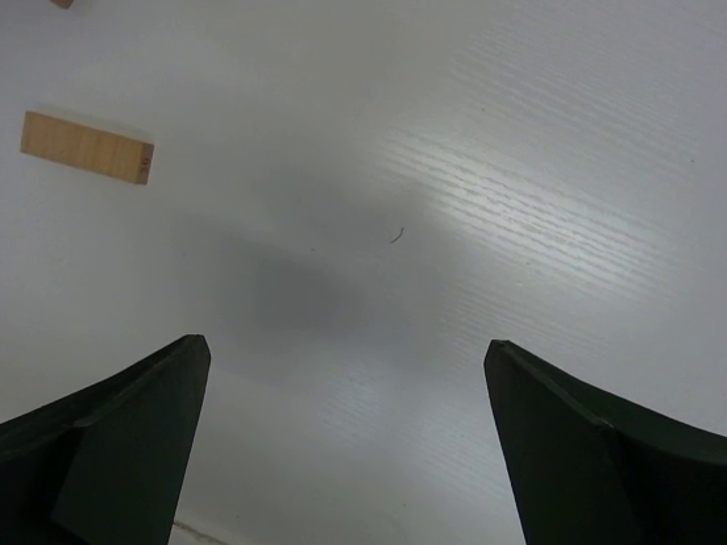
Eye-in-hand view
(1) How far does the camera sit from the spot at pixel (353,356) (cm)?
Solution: 31.3 cm.
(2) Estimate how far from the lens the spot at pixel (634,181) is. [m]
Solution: 0.283 m, roughly.
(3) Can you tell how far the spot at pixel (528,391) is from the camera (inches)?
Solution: 4.5 in.
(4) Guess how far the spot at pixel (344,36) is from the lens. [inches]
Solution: 11.3 in from the camera.
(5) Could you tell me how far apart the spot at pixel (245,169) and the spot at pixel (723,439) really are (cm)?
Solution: ~26.9 cm
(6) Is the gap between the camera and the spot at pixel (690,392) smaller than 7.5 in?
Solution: no
